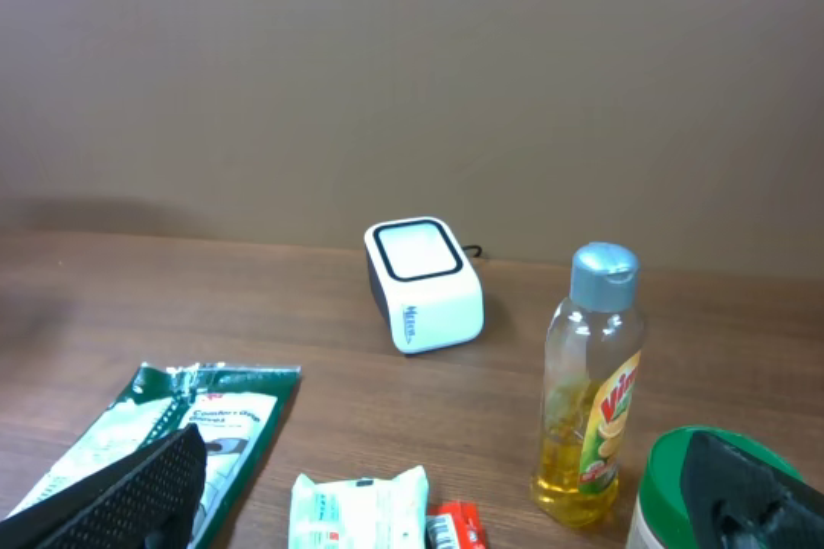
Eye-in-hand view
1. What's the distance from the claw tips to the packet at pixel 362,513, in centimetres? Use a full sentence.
The Euclidean distance from the gripper fingertips to the packet at pixel 362,513 is 21 cm.
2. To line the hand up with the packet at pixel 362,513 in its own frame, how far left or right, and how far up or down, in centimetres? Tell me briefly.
It's 5 cm to the left and 16 cm down.
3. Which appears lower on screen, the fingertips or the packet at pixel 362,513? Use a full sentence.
In the shot, the packet at pixel 362,513 appears lower than the fingertips.
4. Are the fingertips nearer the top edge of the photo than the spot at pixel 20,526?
Yes.
